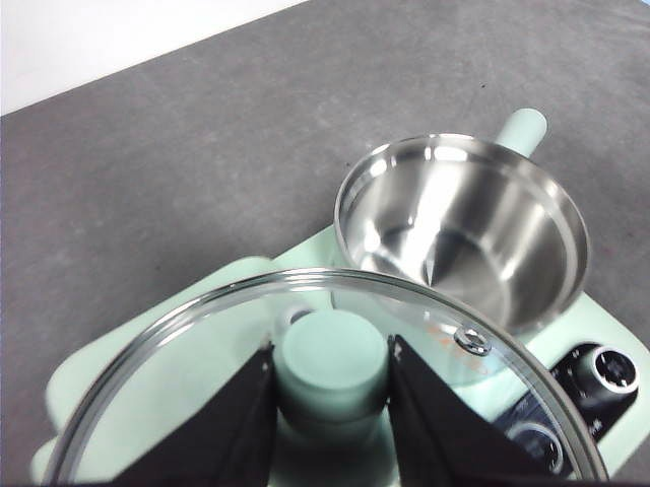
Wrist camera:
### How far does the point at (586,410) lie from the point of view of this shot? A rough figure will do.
31 centimetres

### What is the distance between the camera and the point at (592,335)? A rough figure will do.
34 centimetres

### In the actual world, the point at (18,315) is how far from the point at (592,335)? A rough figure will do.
46 centimetres

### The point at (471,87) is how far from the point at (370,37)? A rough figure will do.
16 centimetres

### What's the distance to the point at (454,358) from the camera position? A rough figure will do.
17 centimetres

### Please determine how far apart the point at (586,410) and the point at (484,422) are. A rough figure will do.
28 centimetres

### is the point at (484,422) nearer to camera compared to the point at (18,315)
Yes

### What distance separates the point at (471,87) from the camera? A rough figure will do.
59 centimetres

